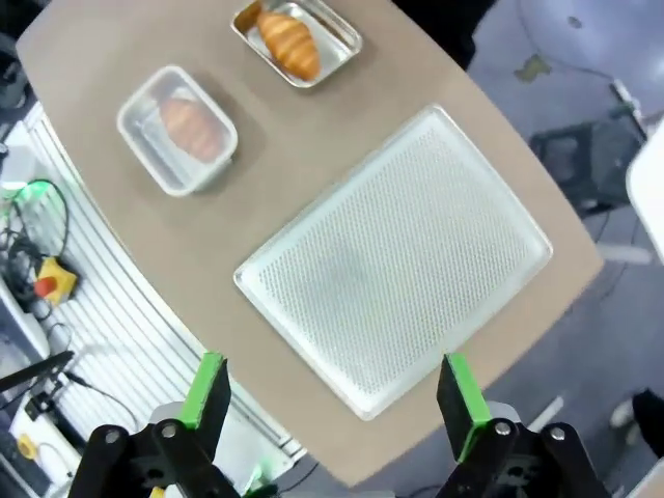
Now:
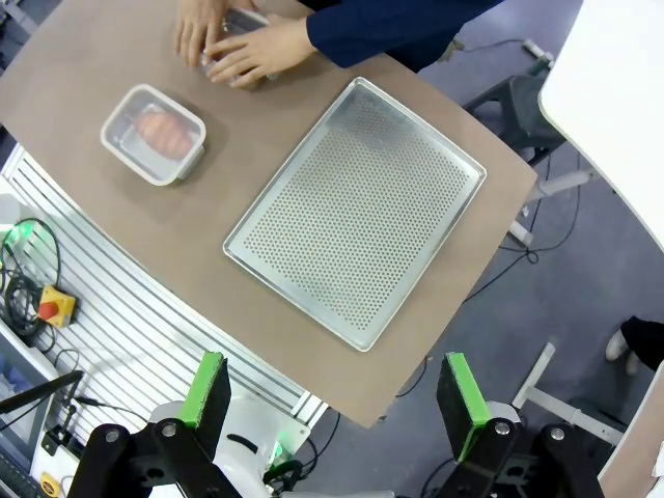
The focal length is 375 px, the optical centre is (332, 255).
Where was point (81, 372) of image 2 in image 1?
[73, 353]
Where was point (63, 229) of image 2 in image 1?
[76, 199]
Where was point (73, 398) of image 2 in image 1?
[61, 372]
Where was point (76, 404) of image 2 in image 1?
[64, 378]
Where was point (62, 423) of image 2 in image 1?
[48, 393]
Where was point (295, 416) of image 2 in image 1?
[281, 446]
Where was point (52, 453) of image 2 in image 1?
[33, 419]
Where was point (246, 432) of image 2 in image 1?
[225, 461]
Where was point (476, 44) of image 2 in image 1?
[561, 69]
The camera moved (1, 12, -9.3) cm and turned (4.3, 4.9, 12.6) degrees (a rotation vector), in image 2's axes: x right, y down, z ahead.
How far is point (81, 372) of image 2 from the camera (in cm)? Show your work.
Match in image 1: (73, 353)
Lens distortion: too large to triangulate
Depth by eye ≈ 67.1 cm
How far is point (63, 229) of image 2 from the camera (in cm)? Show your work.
Match in image 1: (76, 199)
Lens distortion: too large to triangulate
Depth by eye ≈ 73.1 cm
